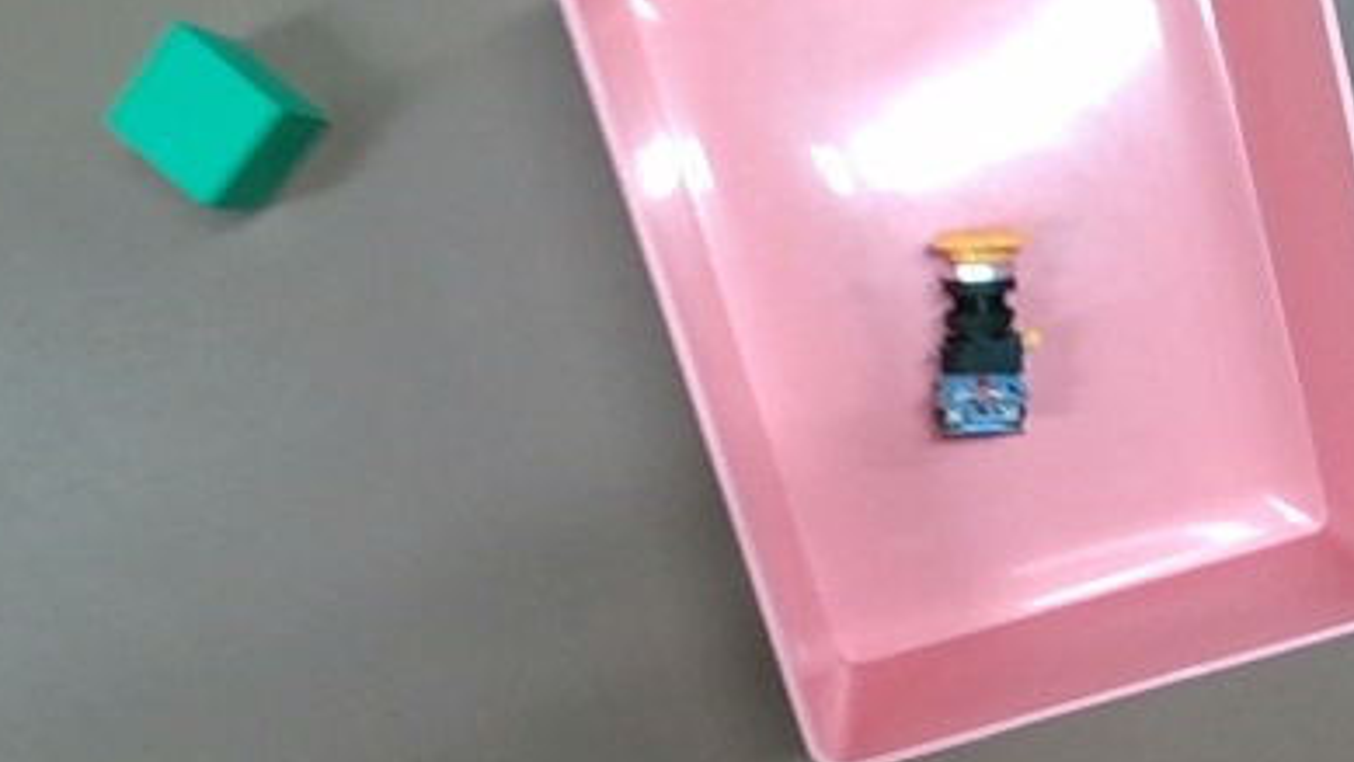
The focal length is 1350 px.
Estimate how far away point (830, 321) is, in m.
0.565
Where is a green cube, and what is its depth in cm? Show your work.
Position in the image: (203, 109)
Endpoints: (170, 175), (259, 64)
Size in pixels = sqrt((259 - 170)^2 + (175 - 64)^2) = 142 px
Actual size ≈ 5.5 cm
Distance from the camera = focal length * actual size / size in pixels = 1350 * 5.5 / 142 = 52.3 cm
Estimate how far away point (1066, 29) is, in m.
0.532
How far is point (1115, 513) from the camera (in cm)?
58.0
